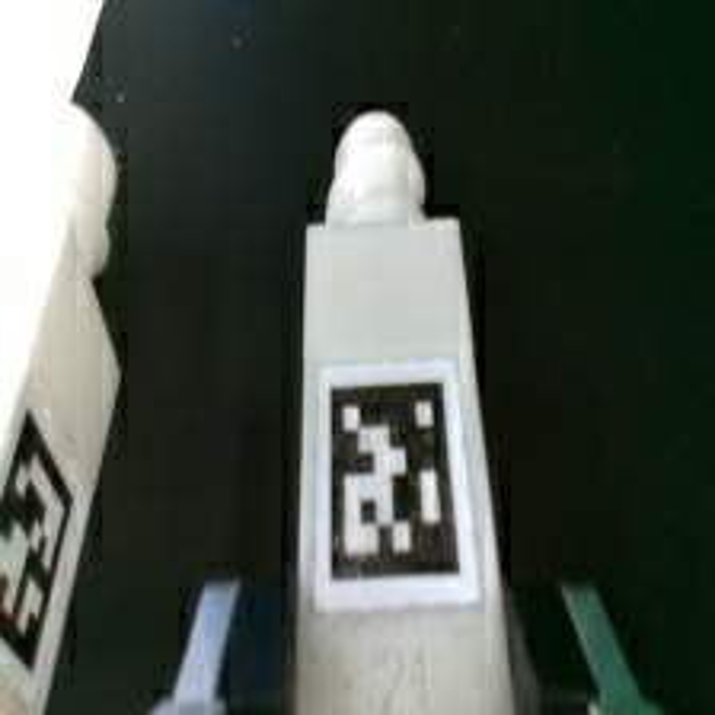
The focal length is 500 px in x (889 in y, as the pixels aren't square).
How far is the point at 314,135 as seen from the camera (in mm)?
147

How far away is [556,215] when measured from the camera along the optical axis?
0.140 m

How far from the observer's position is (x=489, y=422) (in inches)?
4.60

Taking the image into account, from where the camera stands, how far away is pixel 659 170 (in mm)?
148

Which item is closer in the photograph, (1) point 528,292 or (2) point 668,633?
(2) point 668,633

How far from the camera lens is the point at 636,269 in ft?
0.441

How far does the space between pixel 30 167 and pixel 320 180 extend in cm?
6.8

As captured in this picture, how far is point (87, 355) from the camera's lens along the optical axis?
0.332ft

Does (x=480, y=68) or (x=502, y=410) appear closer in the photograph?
(x=502, y=410)

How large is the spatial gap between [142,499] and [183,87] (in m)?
0.077

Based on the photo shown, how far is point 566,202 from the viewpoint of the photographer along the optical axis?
142 mm

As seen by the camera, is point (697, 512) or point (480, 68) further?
point (480, 68)

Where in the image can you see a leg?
(391, 384)

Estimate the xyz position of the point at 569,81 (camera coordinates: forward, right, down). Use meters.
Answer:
(0.159, 0.065, -0.048)

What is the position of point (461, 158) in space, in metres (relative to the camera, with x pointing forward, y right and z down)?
(0.146, 0.029, -0.032)

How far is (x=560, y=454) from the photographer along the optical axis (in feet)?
0.377

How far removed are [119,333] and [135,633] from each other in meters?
0.043

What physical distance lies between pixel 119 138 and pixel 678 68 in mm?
173
